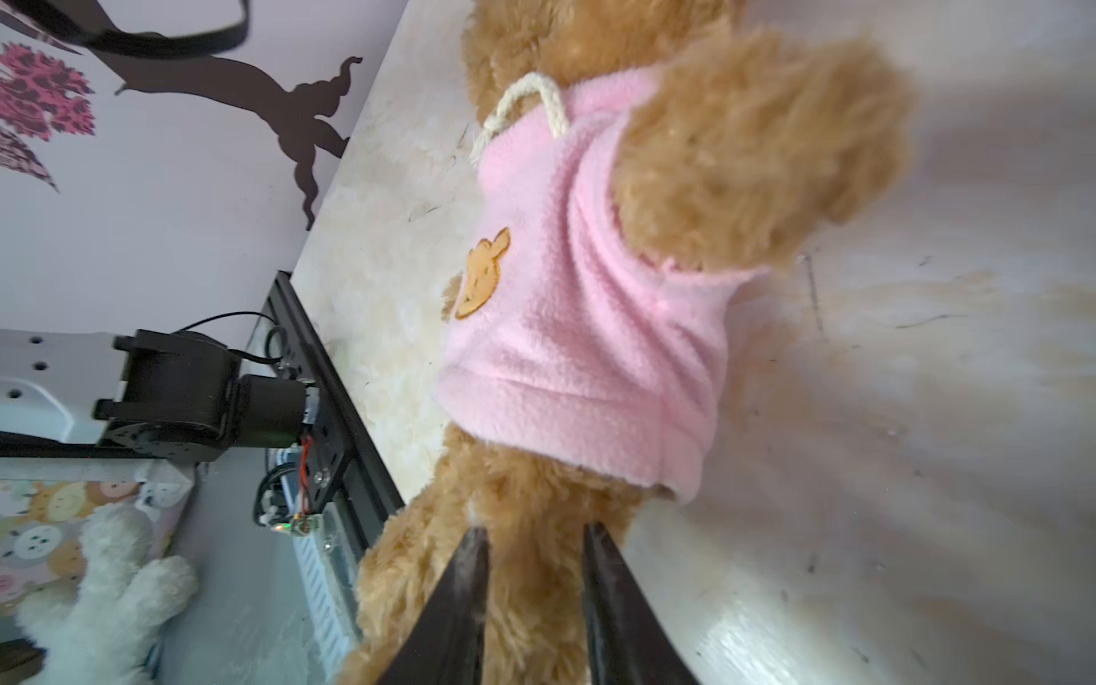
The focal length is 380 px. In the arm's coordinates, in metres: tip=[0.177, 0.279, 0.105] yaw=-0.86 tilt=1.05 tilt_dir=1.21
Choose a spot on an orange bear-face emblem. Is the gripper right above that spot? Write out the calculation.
Orange bear-face emblem: pixel (481, 267)
Going straight down, the gripper lands at: (527, 544)
Error right in the picture ≈ -0.023 m
Error up in the picture ≈ 0.082 m
Picture right, in the arm's axes = (cos(yaw), sin(yaw)) = (cos(-0.86), sin(-0.86)) = (0.652, -0.758)
Picture up, in the arm's axes = (-sin(yaw), cos(yaw)) = (0.758, 0.652)
Move = error right × picture right + error up × picture up = -0.023 × (0.652, -0.758) + 0.082 × (0.758, 0.652) = (0.047, 0.071) m
Goal = tip + move = (0.177, 0.279) + (0.047, 0.071) = (0.224, 0.350) m
Distance to move = √(0.047² + 0.071²) = 0.085 m
Lined up (within 0.02 m)? 0.085 ≥ 0.02, so no
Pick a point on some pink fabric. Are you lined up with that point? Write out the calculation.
Pink fabric: pixel (565, 343)
Going straight down, the gripper lands at: (527, 544)
Error right in the picture ≈ 0.017 m
Error up in the picture ≈ 0.044 m
Picture right, in the arm's axes = (cos(yaw), sin(yaw)) = (cos(-0.86), sin(-0.86)) = (0.652, -0.758)
Picture up, in the arm's axes = (-sin(yaw), cos(yaw)) = (0.758, 0.652)
Move = error right × picture right + error up × picture up = 0.017 × (0.652, -0.758) + 0.044 × (0.758, 0.652) = (0.044, 0.016) m
Goal = tip + move = (0.177, 0.279) + (0.044, 0.016) = (0.221, 0.295) m
Distance to move = √(0.044² + 0.016²) = 0.047 m
Lined up (within 0.02 m)? 0.047 ≥ 0.02, so no
